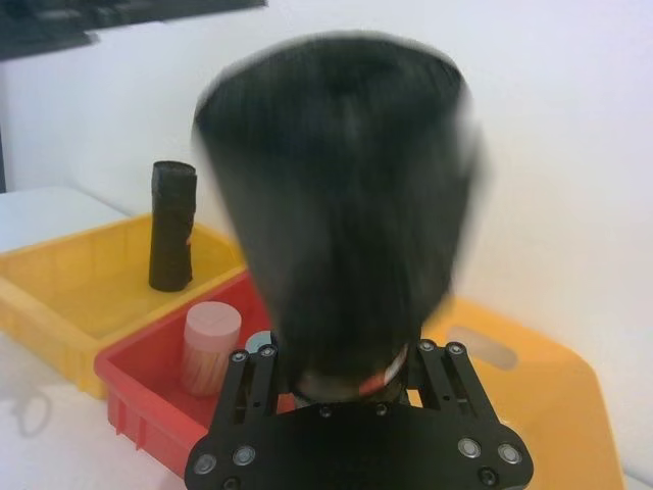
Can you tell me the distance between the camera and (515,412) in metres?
0.442

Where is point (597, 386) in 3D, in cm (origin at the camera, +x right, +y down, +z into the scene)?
(24.6, 12.9, 36.2)

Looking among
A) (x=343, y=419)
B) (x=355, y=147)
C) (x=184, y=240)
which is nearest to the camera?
(x=355, y=147)

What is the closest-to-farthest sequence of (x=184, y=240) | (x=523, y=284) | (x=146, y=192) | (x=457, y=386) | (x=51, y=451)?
(x=457, y=386) → (x=51, y=451) → (x=523, y=284) → (x=184, y=240) → (x=146, y=192)

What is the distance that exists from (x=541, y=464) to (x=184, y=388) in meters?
0.347

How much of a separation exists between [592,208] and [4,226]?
72.5 cm

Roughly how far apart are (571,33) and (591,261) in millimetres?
210

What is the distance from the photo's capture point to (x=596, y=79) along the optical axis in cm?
32.7

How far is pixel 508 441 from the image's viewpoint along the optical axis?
10.4cm

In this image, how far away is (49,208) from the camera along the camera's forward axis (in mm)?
627

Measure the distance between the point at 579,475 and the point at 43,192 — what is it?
2.667 ft

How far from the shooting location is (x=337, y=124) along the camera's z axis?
0.292 ft

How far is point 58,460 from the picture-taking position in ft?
1.008

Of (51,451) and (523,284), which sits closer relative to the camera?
(51,451)

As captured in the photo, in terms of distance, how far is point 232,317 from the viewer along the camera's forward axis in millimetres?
376

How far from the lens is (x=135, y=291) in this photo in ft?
1.630

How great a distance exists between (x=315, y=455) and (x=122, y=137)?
672 mm

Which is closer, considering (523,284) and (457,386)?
(457,386)

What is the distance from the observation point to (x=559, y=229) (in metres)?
0.394

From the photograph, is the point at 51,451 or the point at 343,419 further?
the point at 51,451

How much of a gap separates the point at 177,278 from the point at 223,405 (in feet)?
1.340

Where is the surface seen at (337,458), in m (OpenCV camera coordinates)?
(0.002, 0.054, 0.101)

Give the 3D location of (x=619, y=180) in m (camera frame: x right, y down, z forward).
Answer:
(0.258, -0.057, 0.351)
